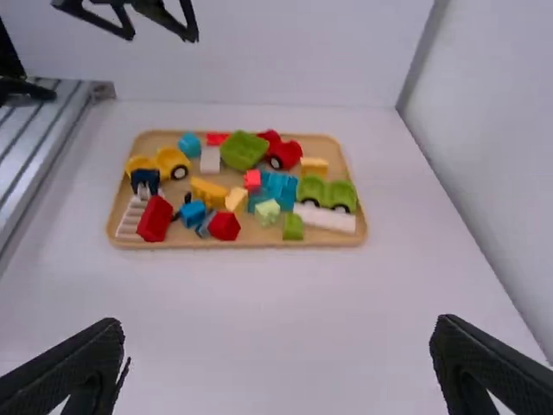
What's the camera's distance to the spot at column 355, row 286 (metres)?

I'd estimate 0.454 m.

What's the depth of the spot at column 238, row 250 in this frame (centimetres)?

Estimated at 47.5 cm.

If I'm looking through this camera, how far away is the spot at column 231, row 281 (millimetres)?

Approximately 441 mm.

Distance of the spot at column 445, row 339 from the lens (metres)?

Maybe 0.088 m.

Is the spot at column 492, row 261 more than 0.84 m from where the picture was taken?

No.

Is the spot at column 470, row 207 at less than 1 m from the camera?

Yes.

